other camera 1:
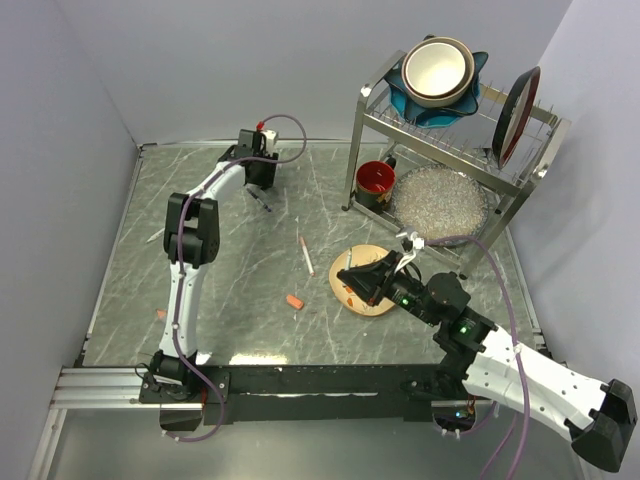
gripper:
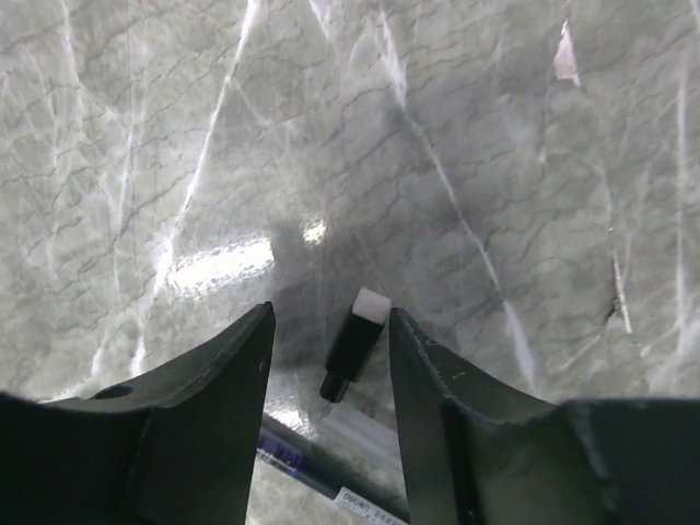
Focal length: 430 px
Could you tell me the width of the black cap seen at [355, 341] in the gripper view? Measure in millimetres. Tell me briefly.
The true width of the black cap seen at [355, 341] in the gripper view is 14mm.

